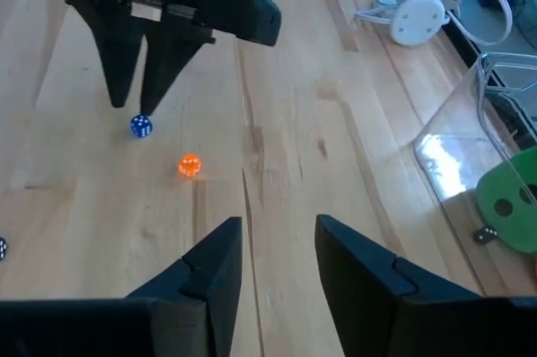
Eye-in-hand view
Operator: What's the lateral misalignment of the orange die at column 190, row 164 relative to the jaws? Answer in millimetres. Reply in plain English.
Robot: My estimate is 62 millimetres left.
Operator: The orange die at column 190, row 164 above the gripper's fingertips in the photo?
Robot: Yes.
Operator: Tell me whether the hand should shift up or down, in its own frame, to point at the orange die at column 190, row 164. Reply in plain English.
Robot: Move down.
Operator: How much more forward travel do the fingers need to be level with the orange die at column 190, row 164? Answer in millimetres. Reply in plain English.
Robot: Around 157 millimetres forward.
